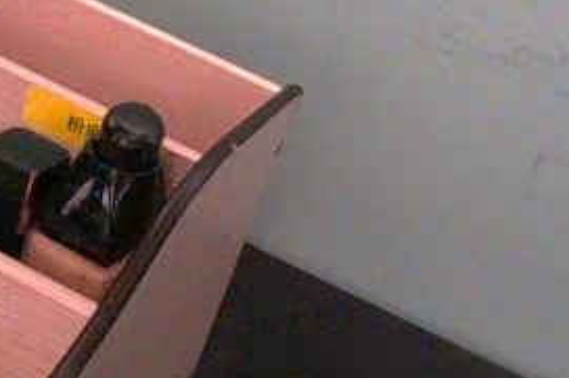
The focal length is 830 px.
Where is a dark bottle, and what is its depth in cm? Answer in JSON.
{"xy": [107, 199], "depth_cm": 21.8}
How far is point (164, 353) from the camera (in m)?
0.273
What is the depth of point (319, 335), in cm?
40.6
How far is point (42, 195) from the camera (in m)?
0.225
